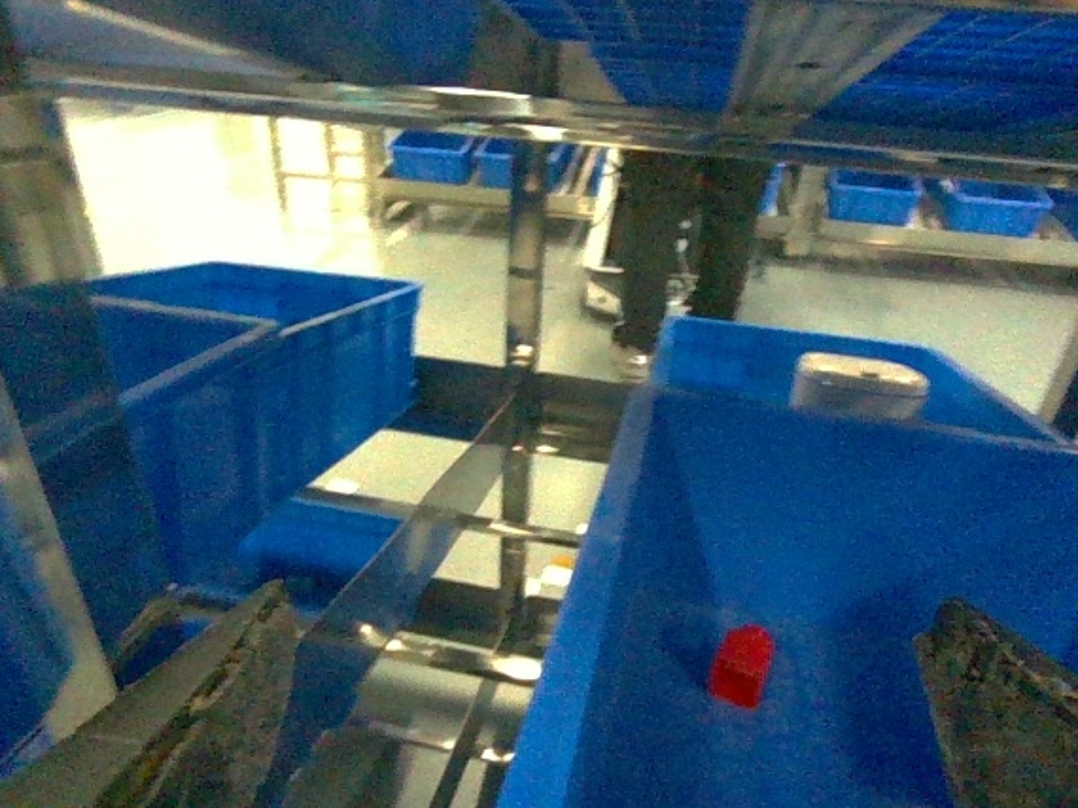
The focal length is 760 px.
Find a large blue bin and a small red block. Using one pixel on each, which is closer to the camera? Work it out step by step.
Large blue bin: pixel (713, 356), depth ≈ 94.3 cm
Small red block: pixel (747, 649), depth ≈ 49.6 cm
Depths: 49.6 < 94.3
Answer: small red block
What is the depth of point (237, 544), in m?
0.63
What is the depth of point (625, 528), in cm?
34.4
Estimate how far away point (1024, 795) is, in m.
0.08
